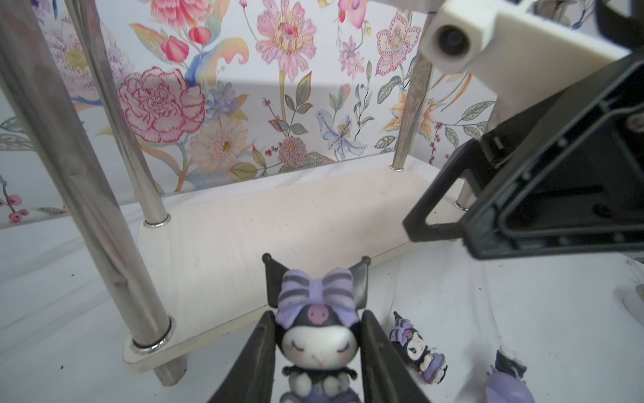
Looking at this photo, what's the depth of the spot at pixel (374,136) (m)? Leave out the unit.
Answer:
0.803
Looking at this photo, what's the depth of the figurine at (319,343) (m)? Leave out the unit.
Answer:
0.076
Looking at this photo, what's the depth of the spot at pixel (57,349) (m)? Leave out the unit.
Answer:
0.231
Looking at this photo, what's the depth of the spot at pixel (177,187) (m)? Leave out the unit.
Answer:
0.517
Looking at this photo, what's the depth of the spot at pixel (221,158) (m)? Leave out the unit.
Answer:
0.545
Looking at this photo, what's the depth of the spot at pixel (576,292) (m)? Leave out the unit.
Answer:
0.351
